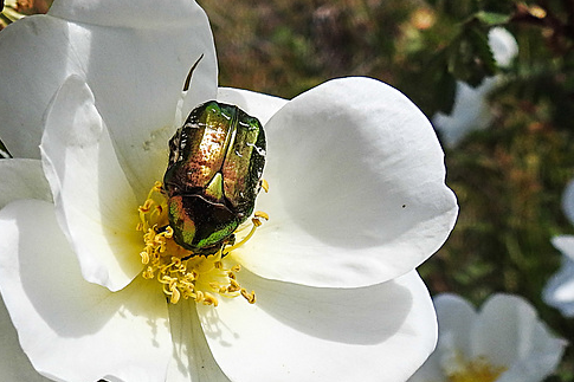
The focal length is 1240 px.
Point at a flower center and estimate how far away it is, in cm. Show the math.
Pixel: (186, 261)
Edge pixels: (139, 222), (253, 302)
Apparent size = sqrt((253 - 139)^2 + (302 - 222)^2) = 139 px
Actual size ≈ 1.6 cm
Depth = focal length * actual size / apparent size = 1240 * 1.6 / 139 = 14.3 cm
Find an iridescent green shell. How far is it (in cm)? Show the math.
Pixel: (213, 175)
Edge pixels: (195, 252), (230, 104)
Apparent size = sqrt((230 - 195)^2 + (252 - 104)^2) = 152 px
Actual size ≈ 1.6 cm
Depth = focal length * actual size / apparent size = 1240 * 1.6 / 152 = 13.1 cm
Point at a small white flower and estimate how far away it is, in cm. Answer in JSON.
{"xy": [116, 256], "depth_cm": 14.0}
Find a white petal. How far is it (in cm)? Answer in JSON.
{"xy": [139, 53], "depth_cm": 13.7}
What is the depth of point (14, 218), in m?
0.12
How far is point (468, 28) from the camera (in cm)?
18.8
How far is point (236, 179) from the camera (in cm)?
13.4
